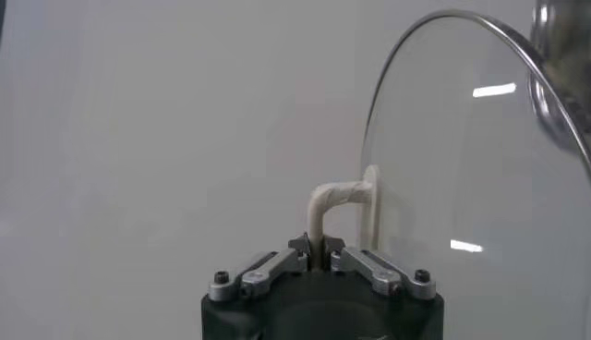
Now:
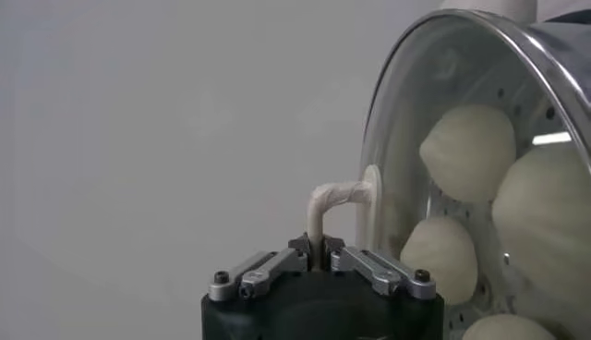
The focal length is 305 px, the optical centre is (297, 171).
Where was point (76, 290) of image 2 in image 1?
[222, 142]
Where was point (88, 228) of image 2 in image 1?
[238, 91]
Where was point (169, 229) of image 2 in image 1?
[306, 98]
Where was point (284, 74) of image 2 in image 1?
out of view
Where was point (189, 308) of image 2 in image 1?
[315, 172]
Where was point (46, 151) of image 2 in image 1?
[212, 25]
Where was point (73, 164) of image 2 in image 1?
[232, 36]
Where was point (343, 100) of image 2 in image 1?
out of view
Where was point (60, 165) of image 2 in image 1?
[222, 37]
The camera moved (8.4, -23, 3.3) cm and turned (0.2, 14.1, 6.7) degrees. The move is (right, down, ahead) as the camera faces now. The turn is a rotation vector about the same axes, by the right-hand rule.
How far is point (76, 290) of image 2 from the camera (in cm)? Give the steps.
Same point in image 1: (222, 142)
Lens distortion: small
Corrected for the turn = (222, 142) rotated by (-0.2, -14.1, -6.7) degrees = (132, 155)
Parallax in y = 155 − 290 = -135 px
Pixels from centre = 155 − 171 = -16 px
Depth = (focal length × move down − pixels from centre × move ahead) ÷ parallax = (305 × (-23) − (-16) × 3.3) ÷ (-135) = (-7015 − (-52.8)) ÷ (-135) = -6962.2 ÷ (-135) = 51.6 cm
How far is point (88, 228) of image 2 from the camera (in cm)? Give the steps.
Same point in image 1: (238, 91)
Lens distortion: small
Corrected for the turn = (238, 91) rotated by (-0.2, -14.1, -6.7) degrees = (145, 98)
Parallax in y = 98 − 228 = -130 px
Pixels from centre = 98 − 171 = -73 px
Depth = (focal length × move down − pixels from centre × move ahead) ÷ parallax = (305 × (-23) − (-73) × 3.3) ÷ (-130) = (-7015 − (-240.9)) ÷ (-130) = -6774.1 ÷ (-130) = 52.1 cm
